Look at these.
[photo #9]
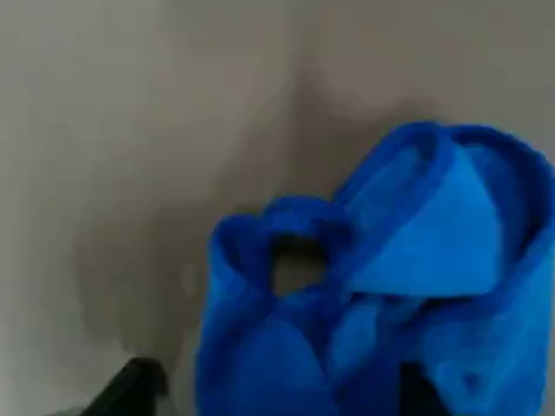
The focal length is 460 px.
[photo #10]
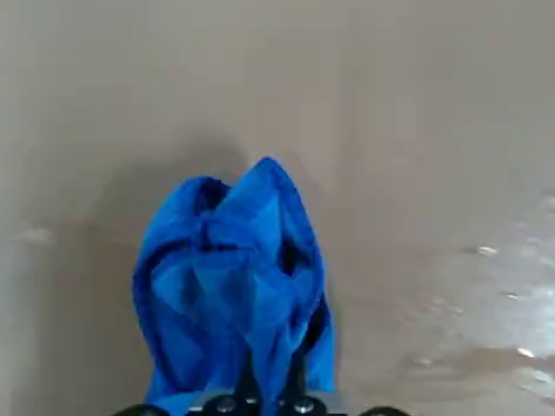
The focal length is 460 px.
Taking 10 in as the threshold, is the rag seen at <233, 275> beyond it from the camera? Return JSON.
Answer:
{"answer": false}
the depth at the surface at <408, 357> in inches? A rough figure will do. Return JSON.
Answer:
{"answer_in": 7}
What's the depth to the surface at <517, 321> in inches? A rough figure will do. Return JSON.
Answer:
{"answer_in": 8}
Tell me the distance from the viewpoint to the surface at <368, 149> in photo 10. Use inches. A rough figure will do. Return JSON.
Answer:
{"answer_in": 7}
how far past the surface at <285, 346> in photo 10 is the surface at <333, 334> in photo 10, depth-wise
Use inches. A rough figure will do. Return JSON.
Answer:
{"answer_in": 2}
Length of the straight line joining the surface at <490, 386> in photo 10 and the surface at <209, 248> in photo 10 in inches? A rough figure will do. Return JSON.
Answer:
{"answer_in": 5}
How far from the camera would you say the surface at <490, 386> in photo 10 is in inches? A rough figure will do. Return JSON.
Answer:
{"answer_in": 8}
